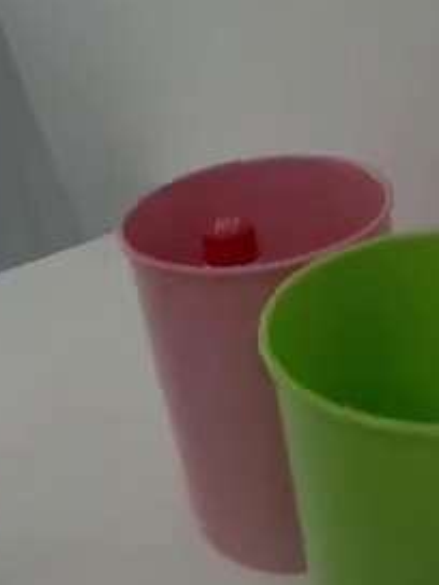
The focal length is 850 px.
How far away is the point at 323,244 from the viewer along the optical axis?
561 millimetres

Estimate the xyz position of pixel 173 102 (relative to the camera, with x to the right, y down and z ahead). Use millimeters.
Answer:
(-53, -223, 984)

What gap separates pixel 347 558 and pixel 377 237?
0.580 ft

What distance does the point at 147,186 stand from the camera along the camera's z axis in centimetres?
114.3

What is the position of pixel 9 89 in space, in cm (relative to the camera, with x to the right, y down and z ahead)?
(-38.8, -37.9, 157.9)

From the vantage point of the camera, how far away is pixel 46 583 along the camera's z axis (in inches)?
22.21

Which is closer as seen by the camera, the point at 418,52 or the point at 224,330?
the point at 224,330

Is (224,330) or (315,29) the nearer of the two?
(224,330)

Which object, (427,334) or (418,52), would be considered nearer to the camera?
(427,334)

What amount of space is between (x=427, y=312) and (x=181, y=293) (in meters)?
0.130

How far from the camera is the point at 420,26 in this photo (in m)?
0.582

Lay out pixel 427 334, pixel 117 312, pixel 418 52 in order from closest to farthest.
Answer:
pixel 427 334 < pixel 418 52 < pixel 117 312

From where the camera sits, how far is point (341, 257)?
0.427 metres

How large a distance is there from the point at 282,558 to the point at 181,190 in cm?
24.4

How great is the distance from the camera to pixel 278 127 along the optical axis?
80.0 cm

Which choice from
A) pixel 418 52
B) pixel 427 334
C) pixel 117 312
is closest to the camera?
pixel 427 334

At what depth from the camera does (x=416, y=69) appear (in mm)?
604

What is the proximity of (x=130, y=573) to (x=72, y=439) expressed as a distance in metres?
0.162

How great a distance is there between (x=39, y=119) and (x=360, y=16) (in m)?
0.944

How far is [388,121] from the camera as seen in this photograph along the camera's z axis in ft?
2.140

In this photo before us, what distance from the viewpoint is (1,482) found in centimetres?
66.5

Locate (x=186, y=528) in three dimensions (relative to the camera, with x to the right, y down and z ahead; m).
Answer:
(-0.022, 0.161, 0.589)

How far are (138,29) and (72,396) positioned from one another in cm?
46.7
